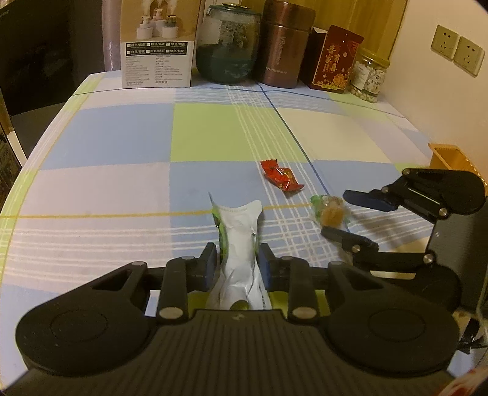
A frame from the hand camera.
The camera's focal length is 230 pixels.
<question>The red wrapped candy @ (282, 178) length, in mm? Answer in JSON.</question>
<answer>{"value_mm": 54}</answer>
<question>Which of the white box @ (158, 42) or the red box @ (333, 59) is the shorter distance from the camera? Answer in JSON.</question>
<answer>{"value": "white box"}</answer>
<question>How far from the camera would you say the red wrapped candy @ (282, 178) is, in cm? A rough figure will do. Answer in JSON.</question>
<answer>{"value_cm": 24}</answer>
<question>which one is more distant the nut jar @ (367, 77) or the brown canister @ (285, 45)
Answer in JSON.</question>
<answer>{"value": "nut jar"}</answer>
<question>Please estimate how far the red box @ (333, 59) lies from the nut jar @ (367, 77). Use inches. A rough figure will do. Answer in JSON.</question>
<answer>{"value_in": 5}</answer>
